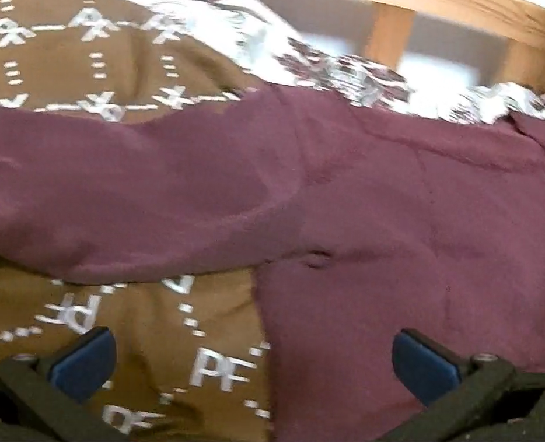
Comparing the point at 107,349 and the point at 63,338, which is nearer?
the point at 107,349

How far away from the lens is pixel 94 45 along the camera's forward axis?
297 millimetres

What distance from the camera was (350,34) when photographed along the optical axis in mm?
463

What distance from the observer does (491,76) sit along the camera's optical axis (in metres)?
0.496

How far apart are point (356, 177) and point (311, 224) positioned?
5.6cm

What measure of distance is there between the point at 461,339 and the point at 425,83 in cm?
35.5

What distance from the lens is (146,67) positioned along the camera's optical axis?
1.089 feet

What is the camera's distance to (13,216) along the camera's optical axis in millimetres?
192

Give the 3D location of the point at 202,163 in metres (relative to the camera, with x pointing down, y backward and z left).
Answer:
(-0.039, -0.288, 0.047)

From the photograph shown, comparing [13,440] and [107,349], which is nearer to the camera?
[13,440]

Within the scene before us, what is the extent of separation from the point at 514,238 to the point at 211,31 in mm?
329

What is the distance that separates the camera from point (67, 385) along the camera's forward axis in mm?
97

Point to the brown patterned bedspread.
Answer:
(16, 346)

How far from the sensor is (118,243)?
0.247m

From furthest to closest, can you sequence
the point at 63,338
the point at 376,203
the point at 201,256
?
the point at 376,203 → the point at 201,256 → the point at 63,338

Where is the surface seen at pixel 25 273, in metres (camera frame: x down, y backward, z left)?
(0.029, -0.213, 0.138)

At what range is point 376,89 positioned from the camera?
1.438 ft

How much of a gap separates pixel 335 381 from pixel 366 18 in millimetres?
395
